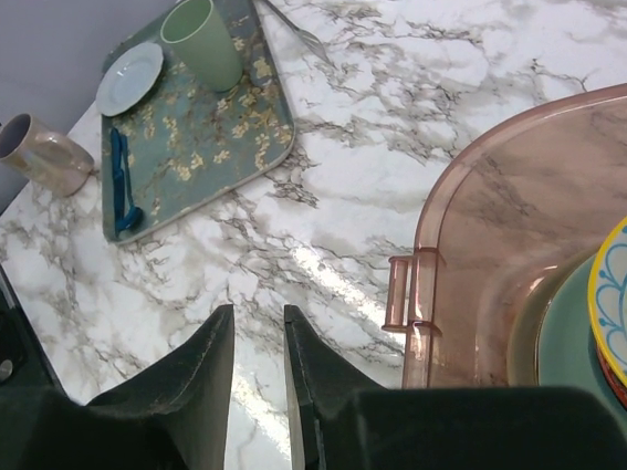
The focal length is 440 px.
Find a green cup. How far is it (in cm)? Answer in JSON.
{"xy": [202, 44], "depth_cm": 54.0}
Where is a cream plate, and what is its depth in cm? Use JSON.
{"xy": [129, 79], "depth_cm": 74.0}
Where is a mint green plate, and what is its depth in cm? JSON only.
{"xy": [568, 363], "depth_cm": 26.0}
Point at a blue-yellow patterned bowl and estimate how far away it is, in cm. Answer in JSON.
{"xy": [608, 274], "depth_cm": 18.9}
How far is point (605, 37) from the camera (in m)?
0.41
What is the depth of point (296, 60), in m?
0.59
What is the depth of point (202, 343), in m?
0.11
